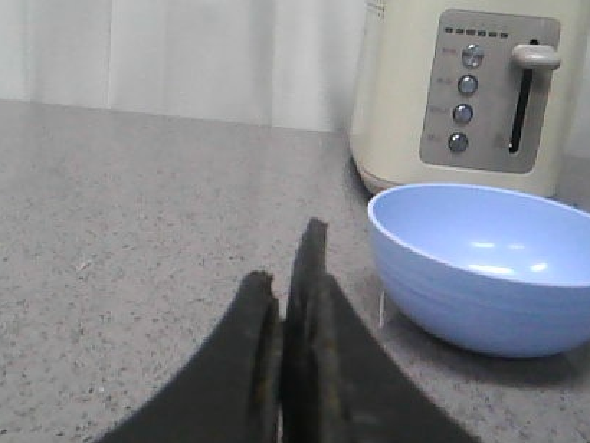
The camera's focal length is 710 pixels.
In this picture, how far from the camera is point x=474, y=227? Roughly 16.6 in from the viewpoint.
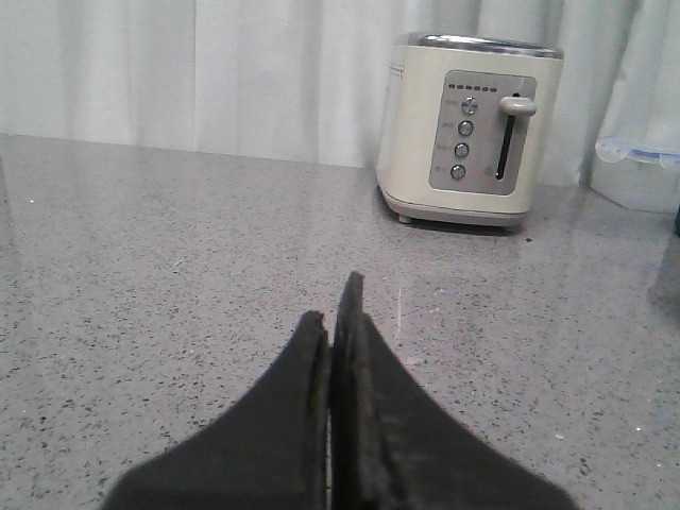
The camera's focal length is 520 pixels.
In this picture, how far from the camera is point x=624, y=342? Roughly 13.5 in from the viewpoint.
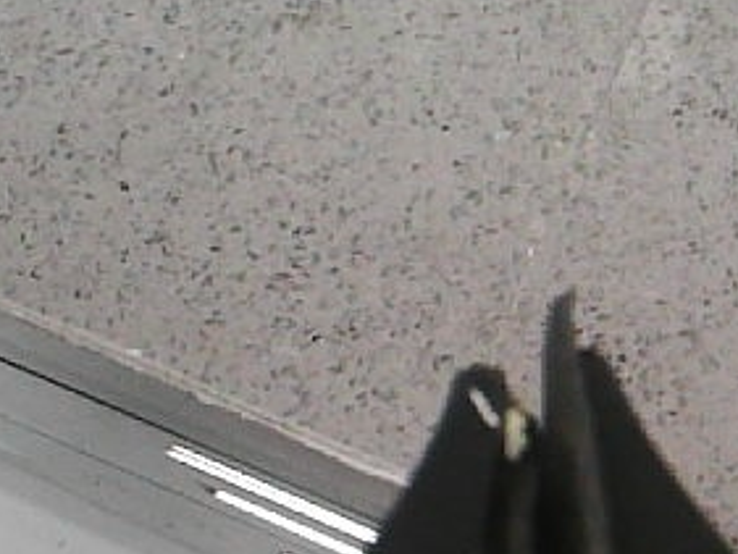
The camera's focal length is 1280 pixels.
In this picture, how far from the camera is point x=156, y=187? Roughly 12.9 in from the viewpoint.
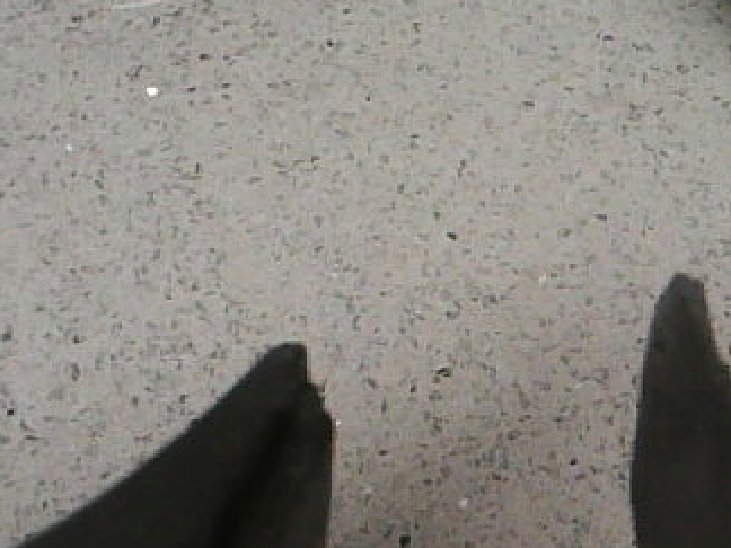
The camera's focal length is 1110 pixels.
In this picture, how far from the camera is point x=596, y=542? Roughly 10.6 in from the viewpoint.
